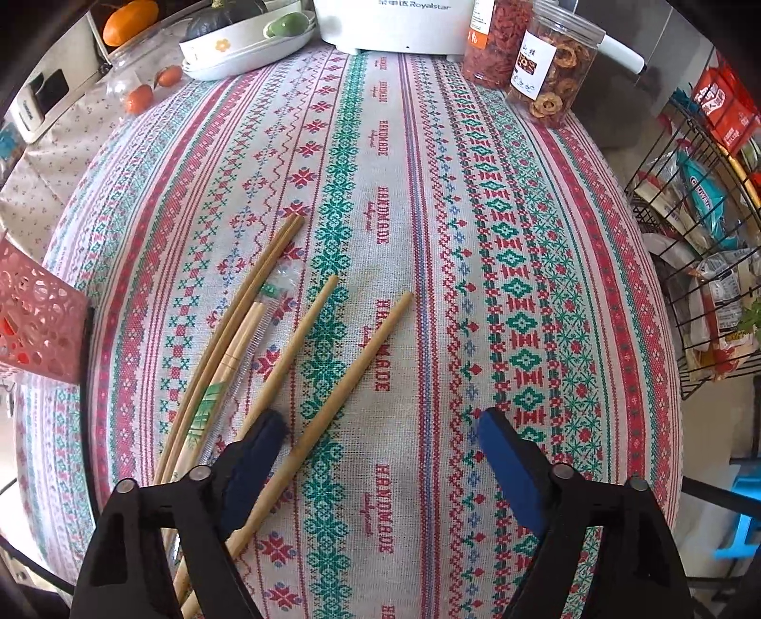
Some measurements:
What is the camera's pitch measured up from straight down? Around 21 degrees
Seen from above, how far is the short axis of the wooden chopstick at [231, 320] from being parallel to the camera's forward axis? Around 64 degrees
